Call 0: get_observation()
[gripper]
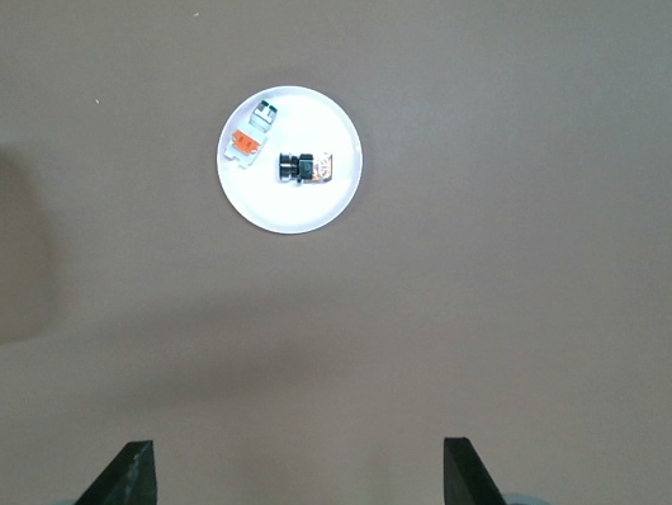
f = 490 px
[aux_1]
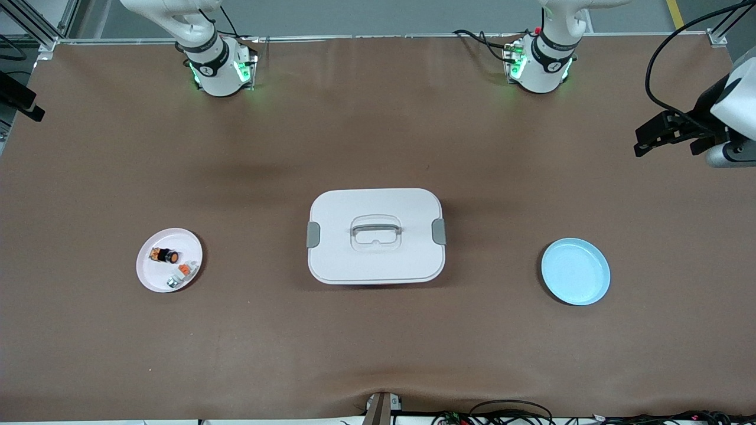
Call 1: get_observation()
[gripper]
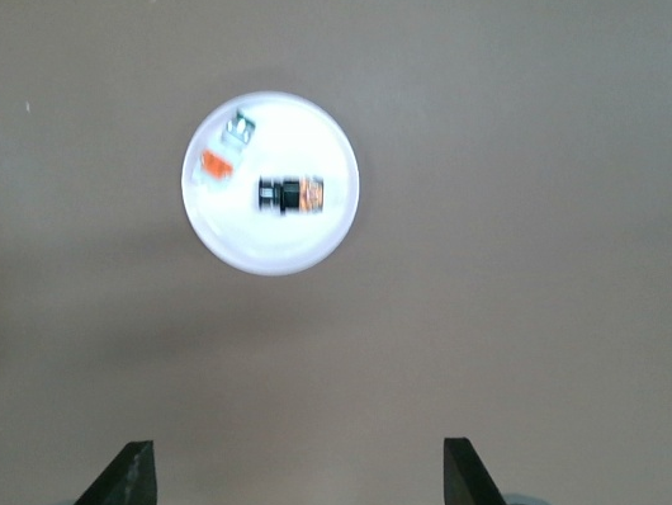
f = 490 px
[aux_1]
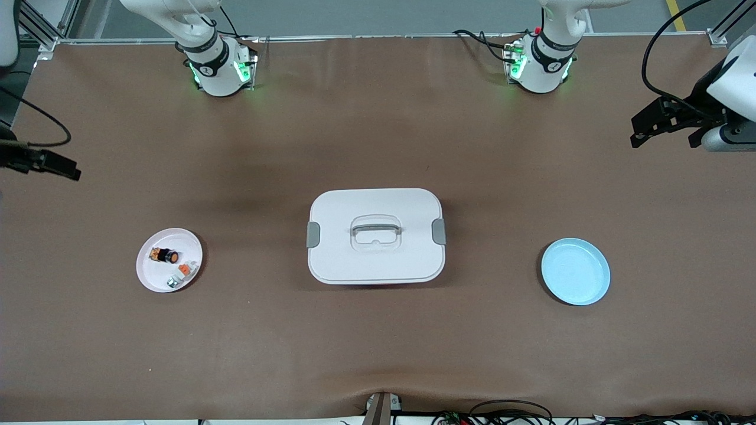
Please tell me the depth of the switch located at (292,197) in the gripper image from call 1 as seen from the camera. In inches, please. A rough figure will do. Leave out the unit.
21
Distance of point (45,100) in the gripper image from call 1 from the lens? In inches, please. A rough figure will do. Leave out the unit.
20
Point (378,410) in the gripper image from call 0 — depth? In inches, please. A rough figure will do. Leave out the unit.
27
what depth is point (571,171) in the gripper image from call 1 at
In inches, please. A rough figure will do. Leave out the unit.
22
